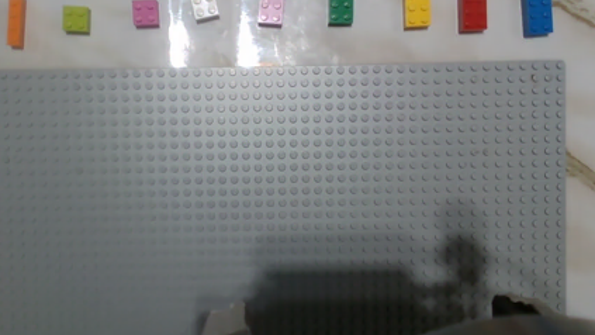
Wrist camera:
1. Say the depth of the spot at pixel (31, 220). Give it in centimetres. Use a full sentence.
From the lens, the spot at pixel (31, 220) is about 41.2 cm away.
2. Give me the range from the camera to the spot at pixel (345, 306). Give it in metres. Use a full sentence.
Measured from the camera, the spot at pixel (345, 306) is 0.425 m away.
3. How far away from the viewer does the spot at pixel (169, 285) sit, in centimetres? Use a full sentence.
Seen from the camera, the spot at pixel (169, 285) lies at a depth of 41.8 cm.
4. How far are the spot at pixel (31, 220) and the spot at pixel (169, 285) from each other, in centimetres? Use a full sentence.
From the spot at pixel (31, 220) to the spot at pixel (169, 285) it is 10.1 cm.
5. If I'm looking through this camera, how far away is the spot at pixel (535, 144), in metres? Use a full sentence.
The distance between the lens and the spot at pixel (535, 144) is 0.433 m.
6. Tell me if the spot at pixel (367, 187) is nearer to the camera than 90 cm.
Yes
